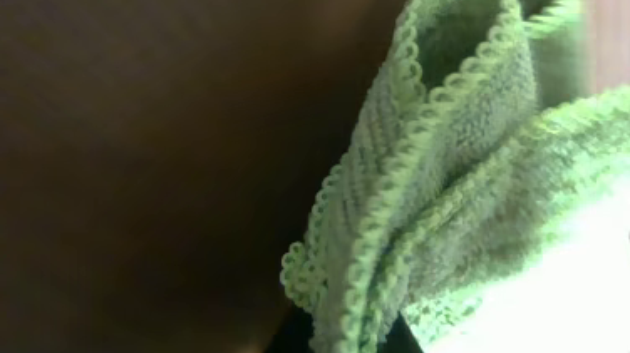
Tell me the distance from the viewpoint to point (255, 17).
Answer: The camera is 7.5cm from point (255, 17).
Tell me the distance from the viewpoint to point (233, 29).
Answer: The camera is 7.3cm from point (233, 29).
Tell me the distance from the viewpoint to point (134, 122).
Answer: The camera is 6.9cm from point (134, 122).
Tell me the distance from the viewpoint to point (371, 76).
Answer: The camera is 9.7cm from point (371, 76).
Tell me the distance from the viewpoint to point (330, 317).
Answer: The camera is 7.2cm from point (330, 317).
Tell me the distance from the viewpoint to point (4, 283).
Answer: The camera is 6.6cm from point (4, 283).
